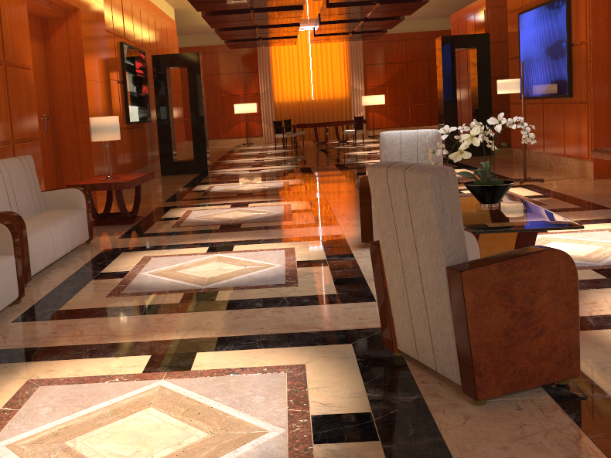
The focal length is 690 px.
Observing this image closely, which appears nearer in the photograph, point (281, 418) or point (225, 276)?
point (281, 418)

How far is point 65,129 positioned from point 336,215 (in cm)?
405

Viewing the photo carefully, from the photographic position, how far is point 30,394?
315 centimetres

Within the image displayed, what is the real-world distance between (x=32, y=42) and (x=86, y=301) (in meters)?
5.19

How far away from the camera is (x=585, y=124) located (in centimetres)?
949

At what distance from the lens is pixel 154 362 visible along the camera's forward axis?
3.47 meters

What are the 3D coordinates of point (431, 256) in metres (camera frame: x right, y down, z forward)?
(0.51, 0.11, 2.82)

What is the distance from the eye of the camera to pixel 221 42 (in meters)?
24.9

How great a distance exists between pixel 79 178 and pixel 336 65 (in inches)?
678

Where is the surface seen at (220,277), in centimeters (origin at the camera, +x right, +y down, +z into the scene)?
(-64, 36, 515)

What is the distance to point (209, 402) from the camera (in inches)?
117

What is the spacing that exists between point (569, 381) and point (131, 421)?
183cm

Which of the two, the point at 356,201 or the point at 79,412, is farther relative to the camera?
the point at 356,201

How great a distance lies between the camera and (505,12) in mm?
15661

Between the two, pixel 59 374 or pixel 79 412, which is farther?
pixel 59 374

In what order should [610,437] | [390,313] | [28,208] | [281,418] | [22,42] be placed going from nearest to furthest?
[610,437] → [281,418] → [390,313] → [28,208] → [22,42]

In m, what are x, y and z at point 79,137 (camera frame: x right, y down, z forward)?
(-3.09, -1.24, 9.16)

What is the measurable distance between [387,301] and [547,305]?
0.74 metres

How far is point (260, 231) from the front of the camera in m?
7.00

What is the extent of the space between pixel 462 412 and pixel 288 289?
2097 mm

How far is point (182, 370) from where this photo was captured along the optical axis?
335 cm

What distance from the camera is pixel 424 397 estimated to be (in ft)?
9.61

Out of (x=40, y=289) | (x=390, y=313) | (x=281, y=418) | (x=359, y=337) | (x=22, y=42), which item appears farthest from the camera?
(x=22, y=42)
